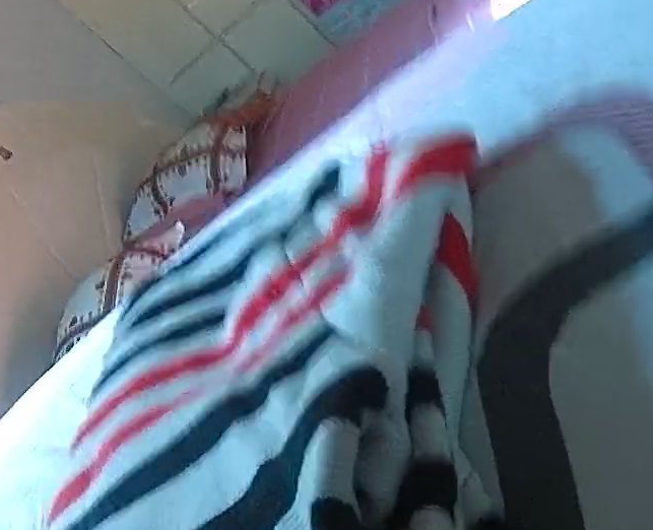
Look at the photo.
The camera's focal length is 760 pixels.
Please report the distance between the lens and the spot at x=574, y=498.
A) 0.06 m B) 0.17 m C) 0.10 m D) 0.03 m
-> B)
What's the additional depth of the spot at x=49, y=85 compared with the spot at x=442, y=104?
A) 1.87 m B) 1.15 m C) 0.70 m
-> A)
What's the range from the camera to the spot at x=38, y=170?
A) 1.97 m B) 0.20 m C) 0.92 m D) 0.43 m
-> A)
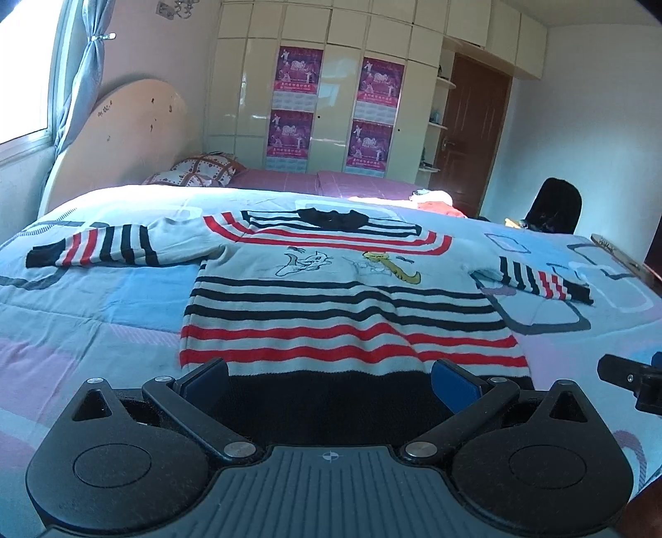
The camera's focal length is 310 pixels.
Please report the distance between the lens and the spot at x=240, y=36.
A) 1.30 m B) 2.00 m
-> B)
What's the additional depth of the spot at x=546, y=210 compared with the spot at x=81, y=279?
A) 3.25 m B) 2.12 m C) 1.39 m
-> B)
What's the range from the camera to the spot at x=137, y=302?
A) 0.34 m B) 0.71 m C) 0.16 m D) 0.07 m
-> A)
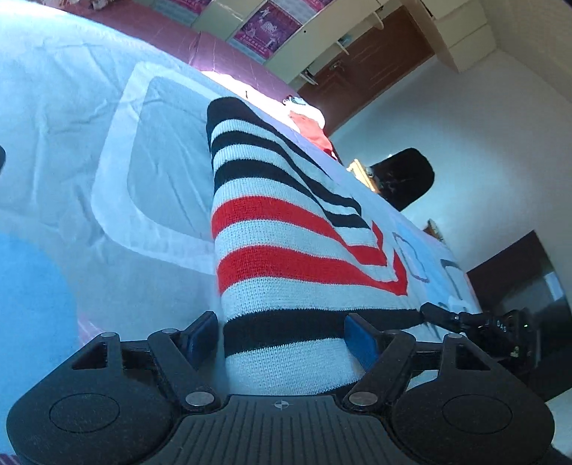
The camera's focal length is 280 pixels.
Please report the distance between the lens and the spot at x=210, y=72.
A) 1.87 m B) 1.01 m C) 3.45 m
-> B)
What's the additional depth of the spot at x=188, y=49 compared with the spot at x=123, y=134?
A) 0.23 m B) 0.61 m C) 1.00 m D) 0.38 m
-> C)
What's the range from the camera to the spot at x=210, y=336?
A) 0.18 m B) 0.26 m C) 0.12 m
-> C)
